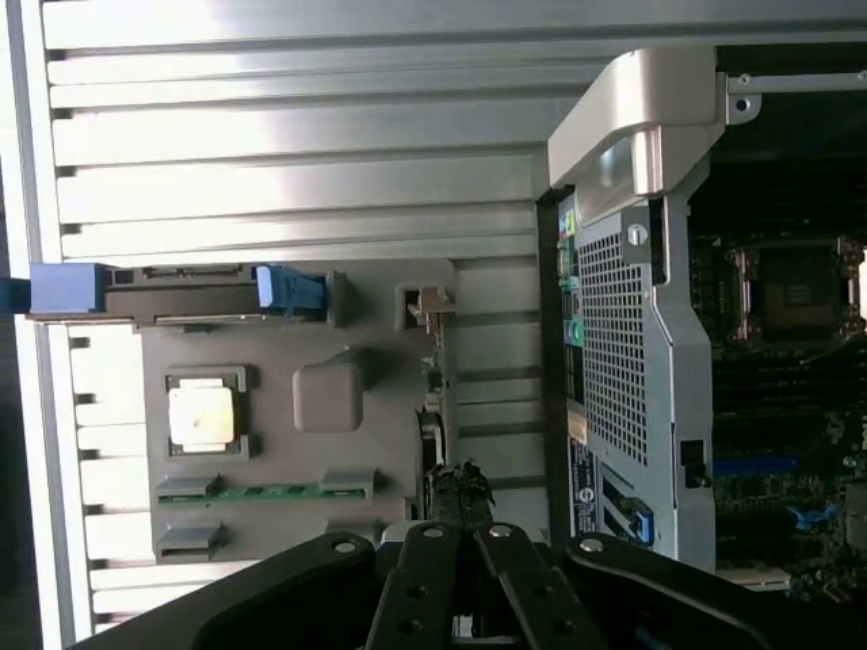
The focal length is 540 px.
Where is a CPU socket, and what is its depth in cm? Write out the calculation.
Location: (799, 301)
Edges: (738, 297), (858, 293)
Apparent size = sqrt((858 - 738)^2 + (297 - 293)^2) = 120 px
Real size ≈ 8.3 cm
Depth = focal length * real size / apparent size = 540 * 8.3 / 120 = 37.4 cm
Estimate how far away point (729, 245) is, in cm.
36.4
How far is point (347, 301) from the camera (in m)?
0.372
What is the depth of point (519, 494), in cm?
38.4
